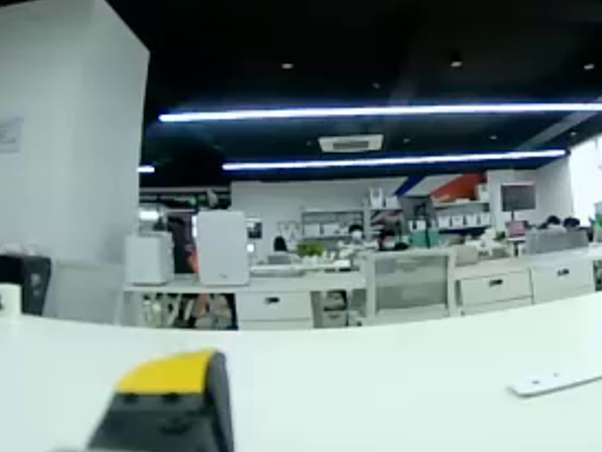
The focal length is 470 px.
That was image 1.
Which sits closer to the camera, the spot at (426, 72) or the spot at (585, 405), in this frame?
The spot at (585, 405).
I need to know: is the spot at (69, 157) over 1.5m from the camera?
Yep.
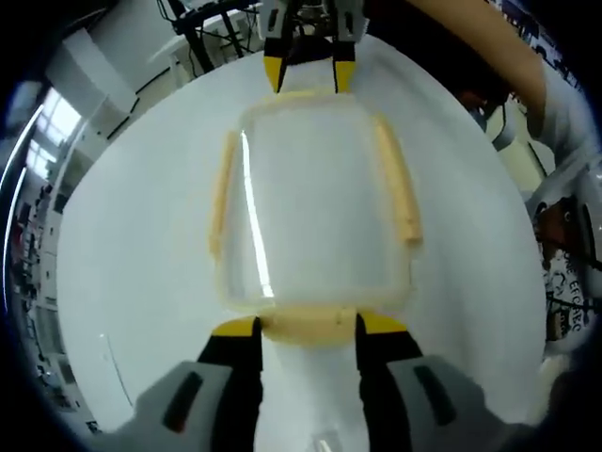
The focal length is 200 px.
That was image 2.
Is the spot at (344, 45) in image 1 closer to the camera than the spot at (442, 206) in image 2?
Nope.
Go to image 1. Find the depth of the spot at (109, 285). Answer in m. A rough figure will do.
1.7m.
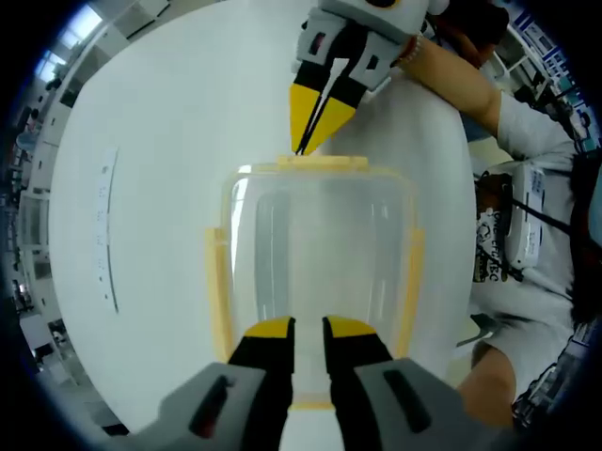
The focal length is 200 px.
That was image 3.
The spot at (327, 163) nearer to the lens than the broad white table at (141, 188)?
Yep.
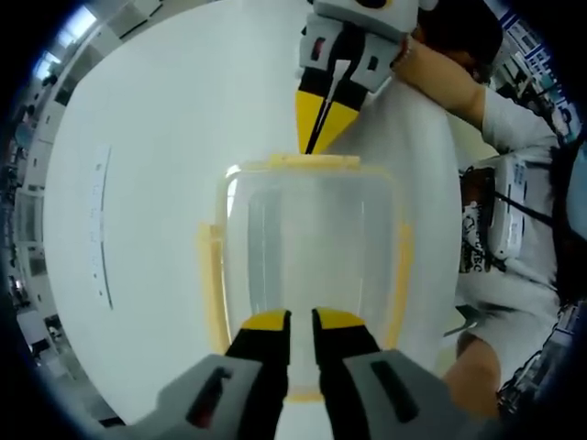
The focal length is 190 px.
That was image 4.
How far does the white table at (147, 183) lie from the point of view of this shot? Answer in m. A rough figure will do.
0.2m.
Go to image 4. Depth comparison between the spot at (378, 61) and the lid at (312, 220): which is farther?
The lid at (312, 220).
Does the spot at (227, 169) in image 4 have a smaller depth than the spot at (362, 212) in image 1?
Yep.
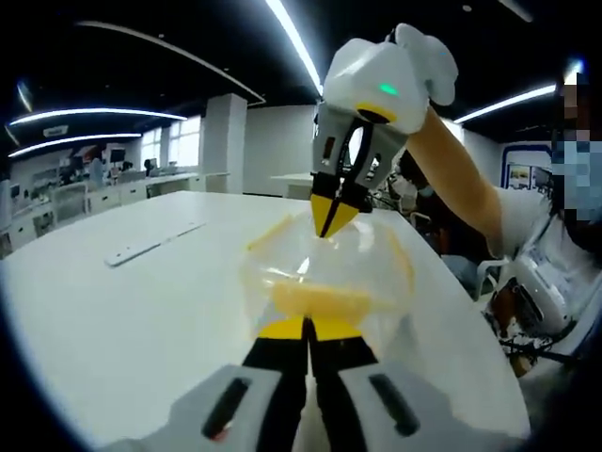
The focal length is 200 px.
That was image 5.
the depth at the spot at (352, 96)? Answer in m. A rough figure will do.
0.1m.
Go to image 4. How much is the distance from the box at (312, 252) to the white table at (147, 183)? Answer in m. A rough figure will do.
0.2m.
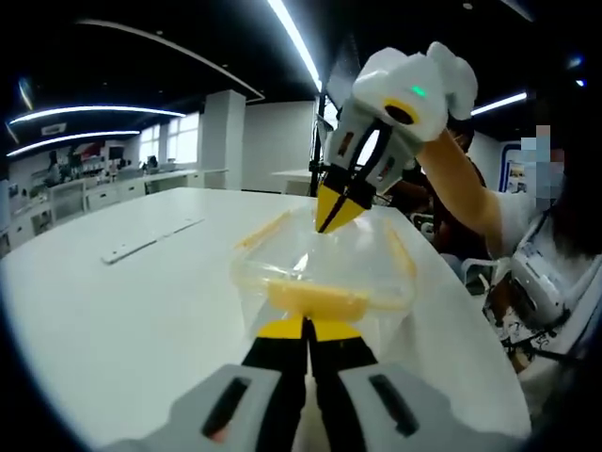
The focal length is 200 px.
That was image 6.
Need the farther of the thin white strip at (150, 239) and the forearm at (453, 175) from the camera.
The thin white strip.
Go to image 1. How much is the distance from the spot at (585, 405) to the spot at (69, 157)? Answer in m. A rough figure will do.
2.9m.
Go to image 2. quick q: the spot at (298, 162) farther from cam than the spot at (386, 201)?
Yep.
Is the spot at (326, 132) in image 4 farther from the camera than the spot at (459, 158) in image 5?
Nope.
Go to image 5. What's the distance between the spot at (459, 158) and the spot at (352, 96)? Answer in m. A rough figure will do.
0.2m.
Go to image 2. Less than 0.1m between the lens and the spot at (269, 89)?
Nope.
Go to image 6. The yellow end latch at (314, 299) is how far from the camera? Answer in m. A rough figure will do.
0.1m.
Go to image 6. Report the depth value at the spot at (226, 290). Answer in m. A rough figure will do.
0.2m.
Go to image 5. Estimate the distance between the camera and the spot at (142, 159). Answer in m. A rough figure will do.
4.9m.
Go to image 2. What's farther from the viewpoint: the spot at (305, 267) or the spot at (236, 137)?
The spot at (236, 137).
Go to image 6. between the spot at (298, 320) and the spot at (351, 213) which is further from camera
The spot at (351, 213).
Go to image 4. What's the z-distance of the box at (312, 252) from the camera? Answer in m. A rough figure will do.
0.2m.
